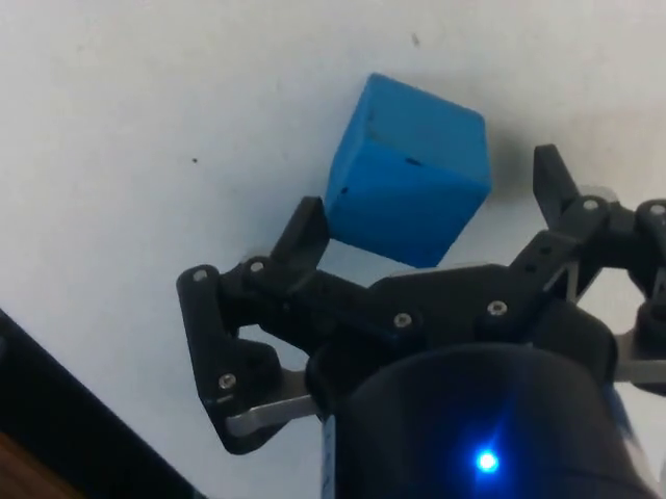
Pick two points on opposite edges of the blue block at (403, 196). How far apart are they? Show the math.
True size ≈ 6.5 cm
Edges: (380, 254), (442, 99)
Apparent size = √((442 − 380)² + (254 − 99)²) = 167 px
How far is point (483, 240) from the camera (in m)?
0.305
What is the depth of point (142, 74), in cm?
26.3
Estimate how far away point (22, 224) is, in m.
0.334
